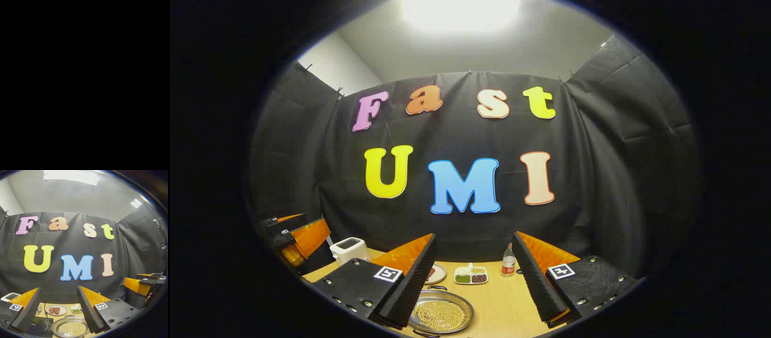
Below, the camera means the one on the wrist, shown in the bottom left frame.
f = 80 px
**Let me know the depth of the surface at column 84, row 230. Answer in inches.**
I'd estimate 40.1 in.

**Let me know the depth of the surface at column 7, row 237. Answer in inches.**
I'd estimate 22.4 in.

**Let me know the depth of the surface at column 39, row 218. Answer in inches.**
I'd estimate 32.2 in.

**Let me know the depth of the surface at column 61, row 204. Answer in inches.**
I'd estimate 75.1 in.

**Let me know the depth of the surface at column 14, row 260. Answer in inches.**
I'd estimate 22.5 in.

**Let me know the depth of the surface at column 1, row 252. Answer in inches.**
I'd estimate 19.3 in.

